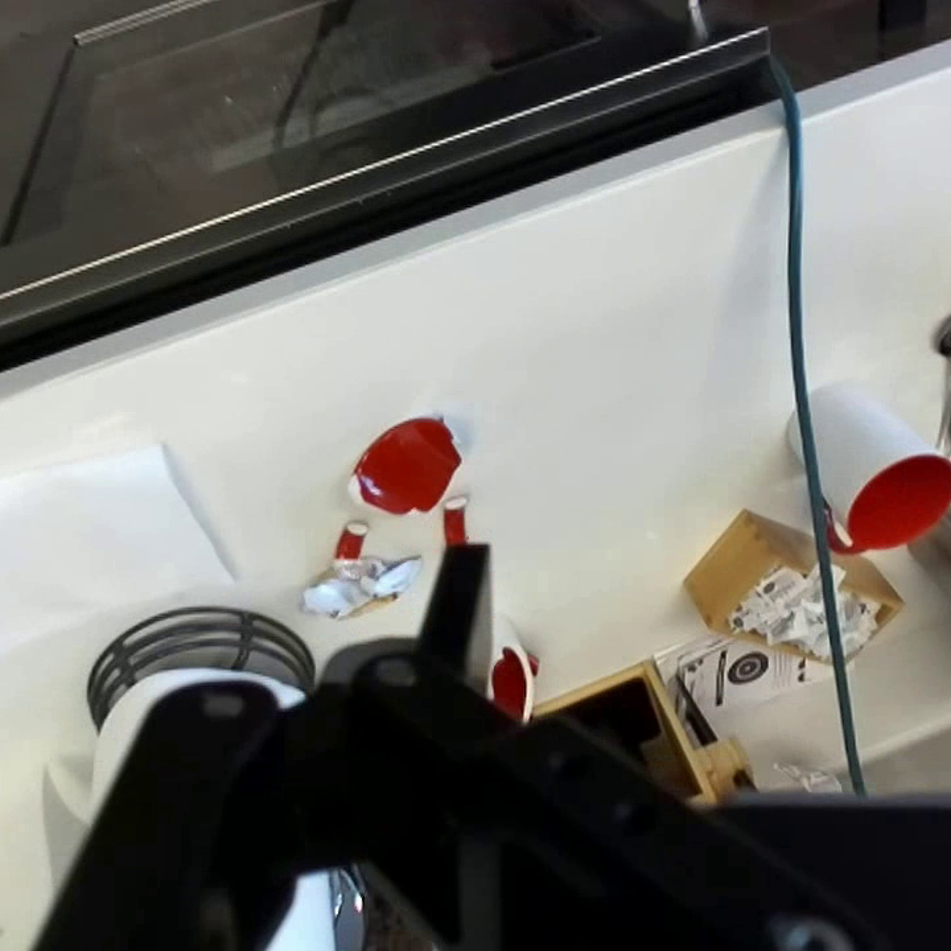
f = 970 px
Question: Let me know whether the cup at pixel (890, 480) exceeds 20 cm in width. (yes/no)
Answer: No

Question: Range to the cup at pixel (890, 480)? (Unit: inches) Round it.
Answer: 28 in

